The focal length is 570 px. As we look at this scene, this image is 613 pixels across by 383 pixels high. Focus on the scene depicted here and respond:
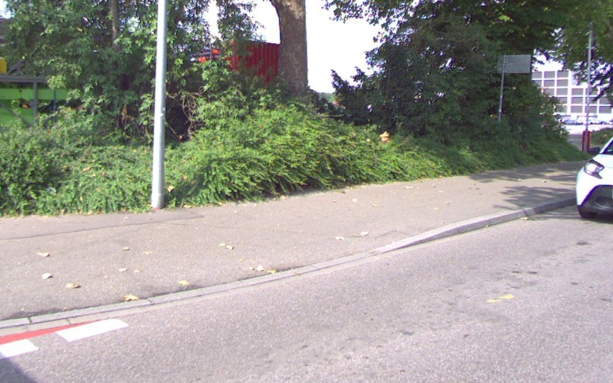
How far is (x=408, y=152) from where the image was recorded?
13.7 m

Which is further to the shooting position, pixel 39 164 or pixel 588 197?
pixel 588 197

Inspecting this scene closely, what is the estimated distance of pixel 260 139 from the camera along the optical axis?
31.9 feet

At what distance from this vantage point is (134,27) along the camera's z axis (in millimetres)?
9158

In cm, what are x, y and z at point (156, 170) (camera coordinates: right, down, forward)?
(-240, -31, 888)

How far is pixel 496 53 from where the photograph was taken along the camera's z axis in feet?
55.9

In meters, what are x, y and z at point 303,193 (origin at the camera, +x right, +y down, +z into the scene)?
(-0.08, 0.02, 10.31)

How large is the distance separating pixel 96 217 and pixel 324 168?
5.06 m

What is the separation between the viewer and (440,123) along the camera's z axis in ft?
52.5

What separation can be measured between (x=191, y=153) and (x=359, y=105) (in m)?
6.56

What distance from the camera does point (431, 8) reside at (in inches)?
728

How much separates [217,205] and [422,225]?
2972 mm

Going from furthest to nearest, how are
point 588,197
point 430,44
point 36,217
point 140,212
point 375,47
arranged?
1. point 430,44
2. point 375,47
3. point 588,197
4. point 140,212
5. point 36,217

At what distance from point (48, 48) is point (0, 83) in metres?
6.59

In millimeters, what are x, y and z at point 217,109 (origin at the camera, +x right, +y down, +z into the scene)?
(-1607, -1415, 10138)

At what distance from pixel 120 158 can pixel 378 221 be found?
13.7ft

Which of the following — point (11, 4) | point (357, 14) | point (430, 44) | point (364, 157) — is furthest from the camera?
point (357, 14)

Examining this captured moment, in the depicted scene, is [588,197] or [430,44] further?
[430,44]

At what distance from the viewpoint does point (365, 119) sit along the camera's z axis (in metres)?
15.7

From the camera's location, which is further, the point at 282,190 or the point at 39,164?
the point at 282,190

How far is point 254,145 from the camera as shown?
9.69 metres

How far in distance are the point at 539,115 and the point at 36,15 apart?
56.1 feet

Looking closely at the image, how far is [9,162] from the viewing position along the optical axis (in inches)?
291
